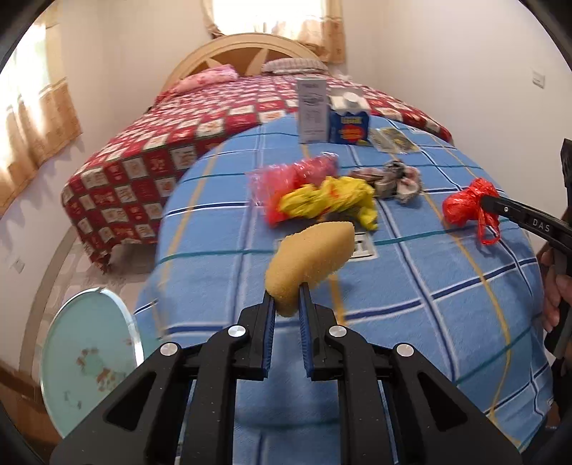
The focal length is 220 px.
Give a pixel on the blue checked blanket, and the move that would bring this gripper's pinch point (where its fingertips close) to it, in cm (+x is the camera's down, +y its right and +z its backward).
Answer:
(411, 286), offset (1.0, 11.0, -3.7)

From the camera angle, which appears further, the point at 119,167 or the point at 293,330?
the point at 119,167

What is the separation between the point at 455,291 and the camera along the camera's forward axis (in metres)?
0.151

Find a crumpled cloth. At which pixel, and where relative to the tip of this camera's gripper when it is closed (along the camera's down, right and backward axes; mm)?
[393, 179], offset (-106, 136, -119)

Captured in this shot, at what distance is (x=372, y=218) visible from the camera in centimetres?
22.0

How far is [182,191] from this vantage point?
0.293 metres

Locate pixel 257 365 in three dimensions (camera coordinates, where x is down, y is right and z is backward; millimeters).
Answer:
(42, -9, -62)

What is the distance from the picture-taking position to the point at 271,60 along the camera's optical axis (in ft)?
6.029

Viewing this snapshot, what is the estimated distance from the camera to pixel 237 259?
7.84 inches

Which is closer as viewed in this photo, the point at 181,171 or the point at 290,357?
the point at 290,357

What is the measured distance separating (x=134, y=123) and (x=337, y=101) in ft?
4.285

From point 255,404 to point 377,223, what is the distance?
0.687ft

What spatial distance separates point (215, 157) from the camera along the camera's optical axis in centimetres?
36.2

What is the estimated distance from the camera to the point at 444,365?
0.107 meters

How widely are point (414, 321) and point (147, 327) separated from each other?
0.234 meters

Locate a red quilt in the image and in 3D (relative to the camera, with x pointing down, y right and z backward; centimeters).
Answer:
[179,150], at (-26.2, -33.1, -59.0)

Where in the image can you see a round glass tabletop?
(86,358)

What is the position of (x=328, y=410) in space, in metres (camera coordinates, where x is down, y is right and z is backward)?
(0.111, 0.027, -0.106)

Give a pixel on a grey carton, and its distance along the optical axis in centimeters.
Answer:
(313, 111), 35.0 centimeters

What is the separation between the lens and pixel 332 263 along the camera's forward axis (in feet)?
0.433

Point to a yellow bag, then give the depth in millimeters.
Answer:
(329,204), 208 millimeters

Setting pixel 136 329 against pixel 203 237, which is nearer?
pixel 136 329

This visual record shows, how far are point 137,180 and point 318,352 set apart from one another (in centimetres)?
81.4
